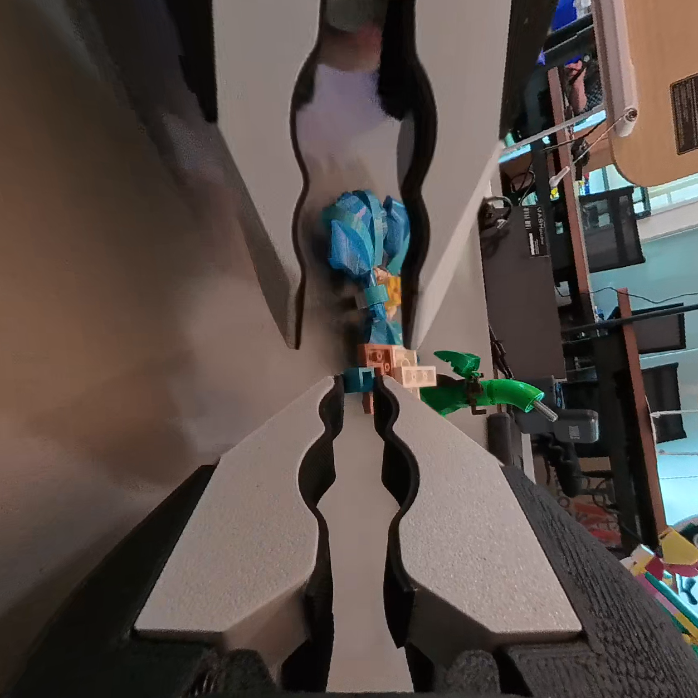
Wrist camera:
Tell me how far it is between point x=622, y=276 and the teal brick at x=358, y=379. (in millimetres) Just the number.
4248
Which is the more faraway one, the teal brick at x=358, y=379 or point x=383, y=213?
point x=383, y=213
the depth at point x=306, y=180? (in millimetres) Just the number.
131
